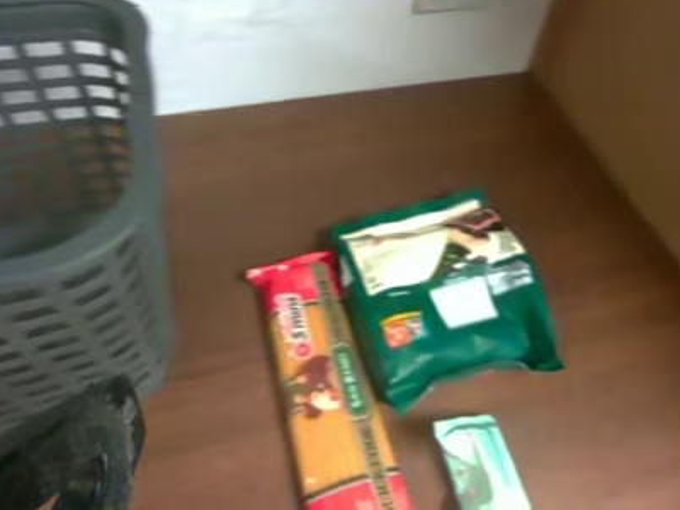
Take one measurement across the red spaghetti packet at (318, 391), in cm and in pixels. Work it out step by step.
Physical span ≈ 8.0 cm
Edge pixels: (282, 402), (365, 379)
Span in the image = √((365 − 282)² + (402 − 379)²) = 86 px
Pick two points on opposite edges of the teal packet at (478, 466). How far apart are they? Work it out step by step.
Physical span ≈ 5.6 cm
Edge pixels: (451, 476), (510, 456)
Span in the image = √((510 − 451)² + (476 − 456)²) = 62 px
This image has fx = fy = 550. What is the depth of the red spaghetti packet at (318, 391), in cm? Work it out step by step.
Distance = focal length × physical span / span in the image = 550 × 8.0 / 86 = 51.2 cm
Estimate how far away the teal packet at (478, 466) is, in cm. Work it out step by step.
Distance = focal length × physical span / span in the image = 550 × 5.6 / 62 = 49.7 cm
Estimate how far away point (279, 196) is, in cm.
70.8
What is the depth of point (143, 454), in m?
0.49
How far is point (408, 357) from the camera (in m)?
0.51
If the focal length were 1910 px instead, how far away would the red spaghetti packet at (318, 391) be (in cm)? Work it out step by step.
Distance = focal length × physical span / span in the image = 1910 × 8.0 / 86 = 177.7 cm
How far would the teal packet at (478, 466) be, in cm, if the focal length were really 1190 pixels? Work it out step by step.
Distance = focal length × physical span / span in the image = 1190 × 5.6 / 62 = 107.5 cm
